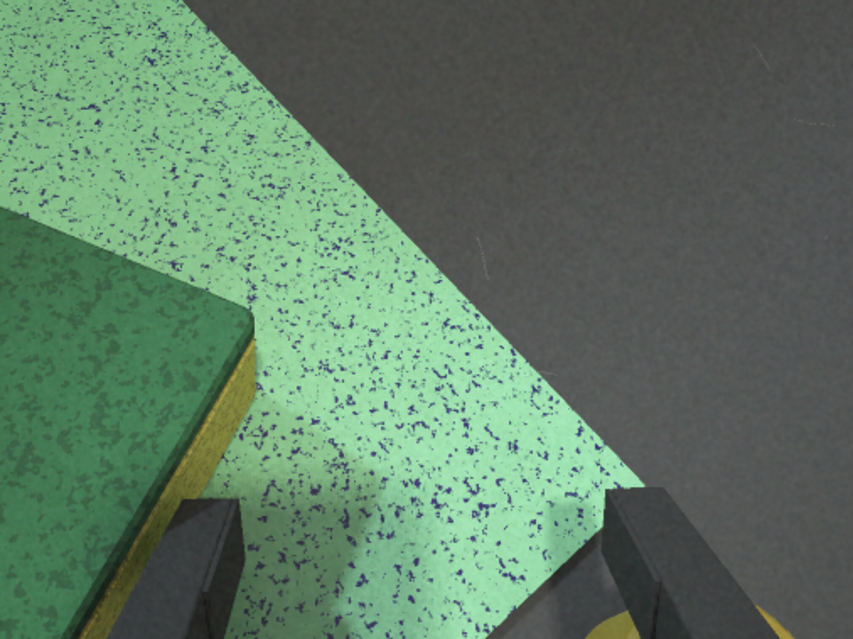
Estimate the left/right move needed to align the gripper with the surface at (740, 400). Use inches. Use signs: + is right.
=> 3.4
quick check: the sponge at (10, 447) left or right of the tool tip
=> left
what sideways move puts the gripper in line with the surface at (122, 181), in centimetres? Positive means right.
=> -7.9
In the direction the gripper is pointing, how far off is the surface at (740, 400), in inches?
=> 2.3
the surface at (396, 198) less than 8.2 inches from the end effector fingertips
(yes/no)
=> Yes.
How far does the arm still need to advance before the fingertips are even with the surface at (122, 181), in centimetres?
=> 8.5
